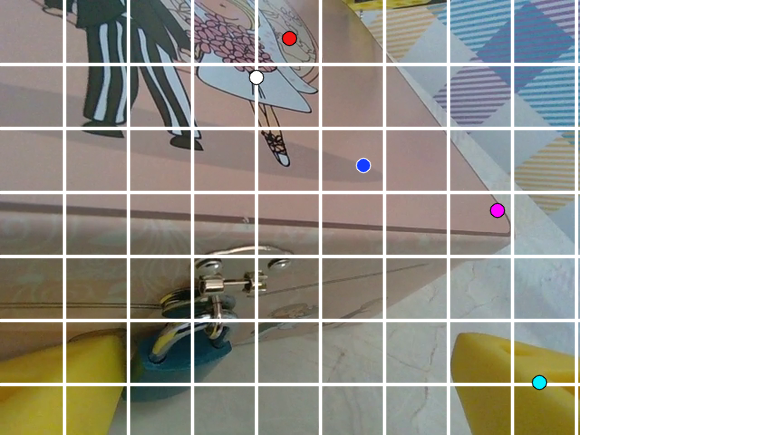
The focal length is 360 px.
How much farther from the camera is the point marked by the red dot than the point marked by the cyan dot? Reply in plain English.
70 mm more distance.
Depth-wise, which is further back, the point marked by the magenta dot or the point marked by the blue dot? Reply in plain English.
The more distant is the point marked by the magenta dot.
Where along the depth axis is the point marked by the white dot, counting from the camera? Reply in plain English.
Maybe 103 mm.
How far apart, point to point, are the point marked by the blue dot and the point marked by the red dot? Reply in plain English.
About 63 mm apart.
